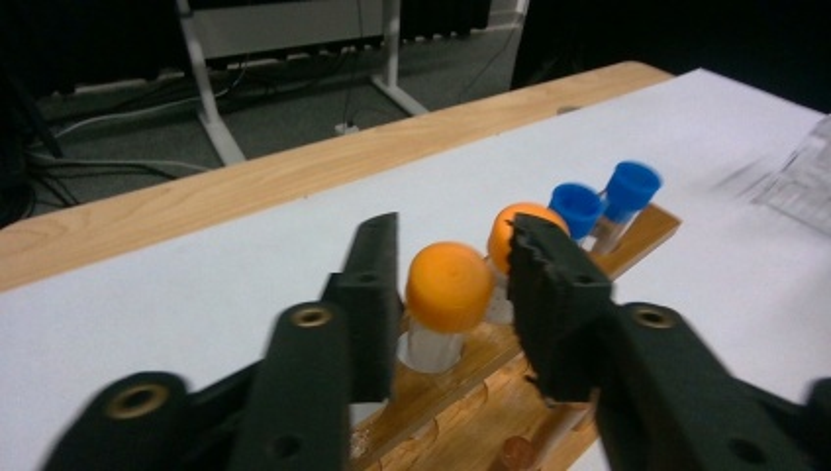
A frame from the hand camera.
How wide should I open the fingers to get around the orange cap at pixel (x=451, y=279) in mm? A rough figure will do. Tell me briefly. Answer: I'd say 18 mm.
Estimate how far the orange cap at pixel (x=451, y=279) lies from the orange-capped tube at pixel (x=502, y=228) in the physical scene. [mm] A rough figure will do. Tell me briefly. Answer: It's about 22 mm.
